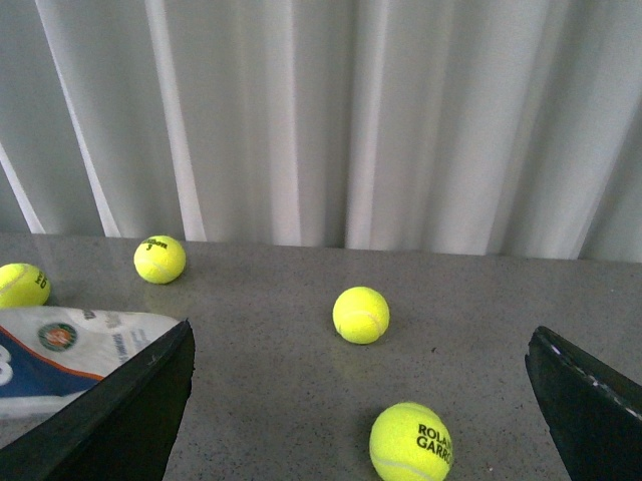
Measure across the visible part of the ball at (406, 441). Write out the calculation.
Real span ≈ 6.4 cm
Edges: (370, 441), (450, 441)
Span in the image = 450 - 370 = 80 px
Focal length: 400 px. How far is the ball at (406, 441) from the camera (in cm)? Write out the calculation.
Depth = focal length × real span / span in the image = 400 × 6.4 / 80 = 32.0 cm
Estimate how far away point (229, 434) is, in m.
0.376
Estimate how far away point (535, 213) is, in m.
0.680
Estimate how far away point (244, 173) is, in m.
0.661
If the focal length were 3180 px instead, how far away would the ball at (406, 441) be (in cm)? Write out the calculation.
Depth = focal length × real span / span in the image = 3180 × 6.4 / 80 = 254.4 cm
